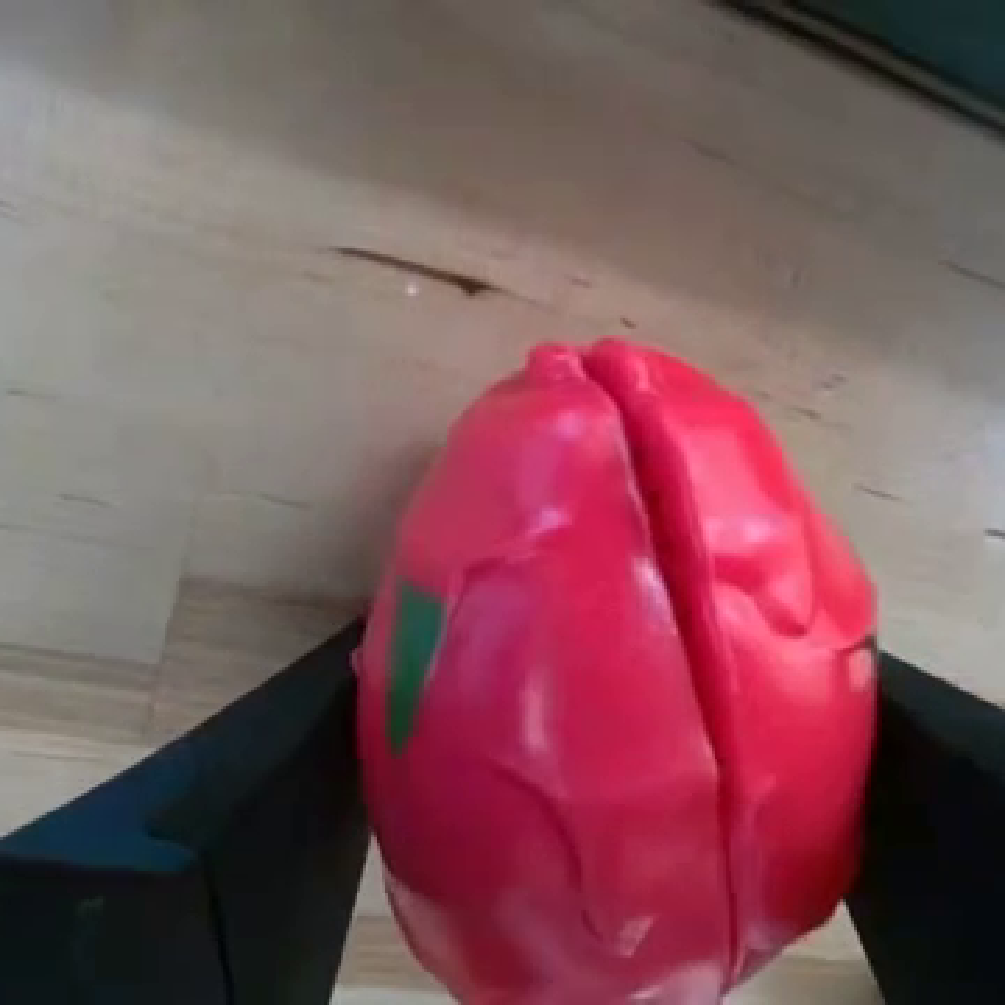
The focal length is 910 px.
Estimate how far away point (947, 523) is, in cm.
10.3
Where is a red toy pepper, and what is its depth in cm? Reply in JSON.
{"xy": [612, 660], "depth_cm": 7.1}
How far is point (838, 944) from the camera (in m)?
0.15
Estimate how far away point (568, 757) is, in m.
0.07
